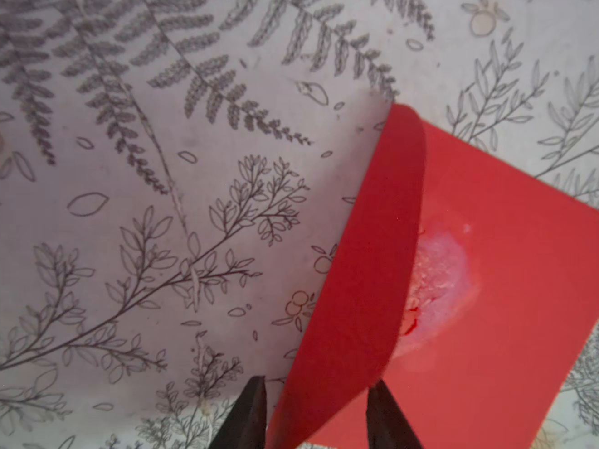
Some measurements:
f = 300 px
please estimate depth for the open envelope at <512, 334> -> 104mm.
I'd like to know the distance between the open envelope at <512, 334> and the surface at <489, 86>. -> 81mm.
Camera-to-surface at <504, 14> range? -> 81mm.
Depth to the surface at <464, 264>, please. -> 96mm.
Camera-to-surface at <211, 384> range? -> 100mm.
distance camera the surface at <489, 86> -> 86mm.
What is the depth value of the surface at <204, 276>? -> 92mm.
